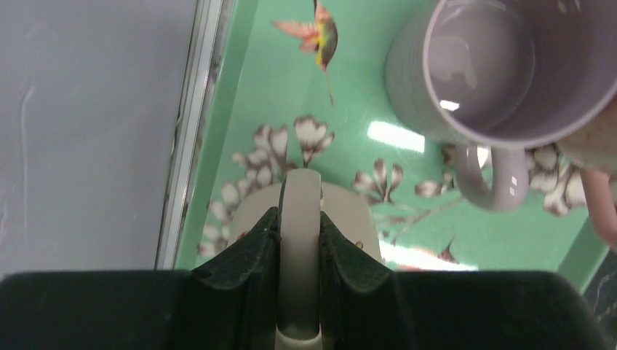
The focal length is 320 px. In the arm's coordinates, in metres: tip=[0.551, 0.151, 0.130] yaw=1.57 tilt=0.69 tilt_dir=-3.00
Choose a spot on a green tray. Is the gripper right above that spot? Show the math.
Green tray: pixel (273, 125)
Where the gripper would land: (314, 175)
Error right in the image ≈ -0.033 m
Error up in the image ≈ 0.039 m
Image right, in the arm's axes = (cos(yaw), sin(yaw)) = (cos(1.57), sin(1.57)) = (0.001, 1.000)
Image up, in the arm's axes = (-sin(yaw), cos(yaw)) = (-1.000, 0.001)
Move = error right * image right + error up * image up = -0.033 * (0.001, 1.000) + 0.039 * (-1.000, 0.001) = (-0.039, -0.033) m
New position = tip + move = (0.551, 0.151) + (-0.039, -0.033) = (0.512, 0.118) m
Length of the move = sqrt((-0.039)^2 + (-0.033)^2) = 0.051 m
Lined up (within 0.02 m)? 0.051 >= 0.02, so no
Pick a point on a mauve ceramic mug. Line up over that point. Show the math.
Mauve ceramic mug: pixel (502, 65)
Where the gripper would land: (314, 175)
Error right in the image ≈ 0.129 m
Error up in the image ≈ 0.081 m
Image right, in the arm's axes = (cos(yaw), sin(yaw)) = (cos(1.57), sin(1.57)) = (0.001, 1.000)
Image up, in the arm's axes = (-sin(yaw), cos(yaw)) = (-1.000, 0.001)
Move = error right * image right + error up * image up = 0.129 * (0.001, 1.000) + 0.081 * (-1.000, 0.001) = (-0.081, 0.129) m
New position = tip + move = (0.551, 0.151) + (-0.081, 0.129) = (0.470, 0.280) m
Length of the move = sqrt((-0.081)^2 + 0.129^2) = 0.152 m
Lined up before the move (within 0.02 m)? 0.152 >= 0.02, so no
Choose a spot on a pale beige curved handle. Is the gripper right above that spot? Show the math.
Pale beige curved handle: pixel (600, 204)
Where the gripper would land: (314, 175)
Error right in the image ≈ 0.172 m
Error up in the image ≈ -0.003 m
Image right, in the arm's axes = (cos(yaw), sin(yaw)) = (cos(1.57), sin(1.57)) = (0.001, 1.000)
Image up, in the arm's axes = (-sin(yaw), cos(yaw)) = (-1.000, 0.001)
Move = error right * image right + error up * image up = 0.172 * (0.001, 1.000) + (-0.003) * (-1.000, 0.001) = (0.003, 0.172) m
New position = tip + move = (0.551, 0.151) + (0.003, 0.172) = (0.554, 0.323) m
Length of the move = sqrt(0.003^2 + 0.172^2) = 0.172 m
Lined up (within 0.02 m)? 0.172 >= 0.02, so no
